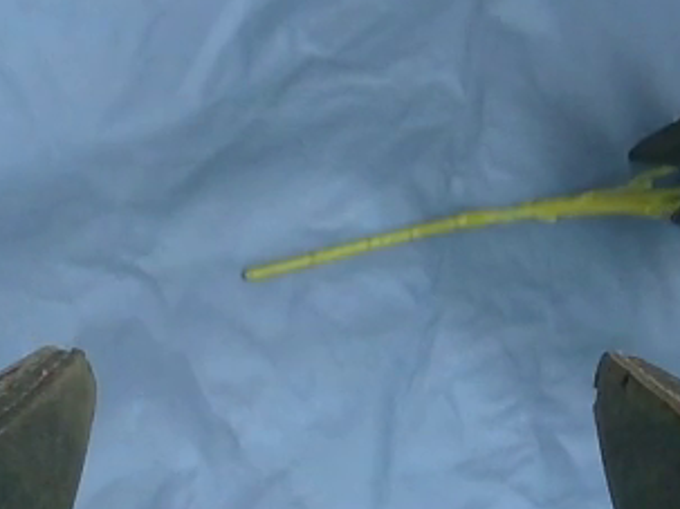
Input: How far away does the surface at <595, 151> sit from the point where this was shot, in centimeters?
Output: 52.0
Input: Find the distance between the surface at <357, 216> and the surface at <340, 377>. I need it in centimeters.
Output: 8.4
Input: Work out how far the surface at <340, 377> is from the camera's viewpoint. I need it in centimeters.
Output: 42.1
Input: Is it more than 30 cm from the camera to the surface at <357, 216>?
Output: Yes
